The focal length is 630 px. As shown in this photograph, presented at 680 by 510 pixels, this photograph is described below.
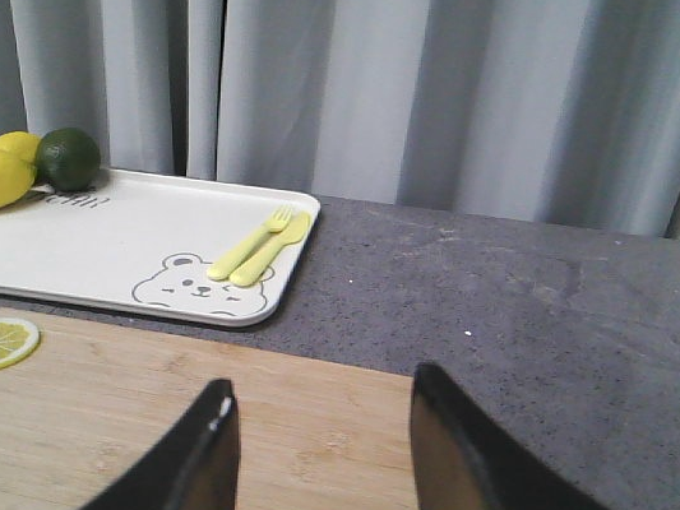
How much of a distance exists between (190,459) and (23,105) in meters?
0.867

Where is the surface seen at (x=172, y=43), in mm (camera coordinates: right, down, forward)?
(-198, -250, 736)

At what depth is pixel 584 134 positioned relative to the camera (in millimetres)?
723

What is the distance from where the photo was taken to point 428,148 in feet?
2.435

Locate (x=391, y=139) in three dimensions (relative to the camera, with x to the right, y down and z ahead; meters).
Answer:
(0.059, -0.134, 0.731)

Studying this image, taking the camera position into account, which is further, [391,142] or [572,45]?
[391,142]

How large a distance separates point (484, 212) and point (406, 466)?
0.465m

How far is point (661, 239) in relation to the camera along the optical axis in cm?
71.2

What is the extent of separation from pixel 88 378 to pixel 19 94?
0.556 m

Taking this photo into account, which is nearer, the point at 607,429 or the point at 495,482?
the point at 495,482

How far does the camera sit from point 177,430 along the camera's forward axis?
9.2 cm

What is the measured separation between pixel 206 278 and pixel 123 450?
218 mm

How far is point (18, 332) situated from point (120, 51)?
0.406 m

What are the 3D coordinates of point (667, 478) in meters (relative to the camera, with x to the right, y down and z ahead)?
(0.200, 0.137, 0.396)

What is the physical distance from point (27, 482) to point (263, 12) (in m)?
0.526

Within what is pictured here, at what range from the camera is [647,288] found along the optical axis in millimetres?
609

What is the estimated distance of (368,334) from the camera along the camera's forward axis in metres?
0.507

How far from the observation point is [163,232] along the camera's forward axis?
62.8 cm

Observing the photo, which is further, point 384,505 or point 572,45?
point 572,45

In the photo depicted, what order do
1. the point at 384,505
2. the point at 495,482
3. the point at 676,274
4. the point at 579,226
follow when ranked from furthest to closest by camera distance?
the point at 579,226
the point at 676,274
the point at 384,505
the point at 495,482

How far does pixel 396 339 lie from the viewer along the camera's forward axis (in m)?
0.505

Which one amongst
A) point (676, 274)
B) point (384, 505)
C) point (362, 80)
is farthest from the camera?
point (362, 80)

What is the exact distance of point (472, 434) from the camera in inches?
3.45
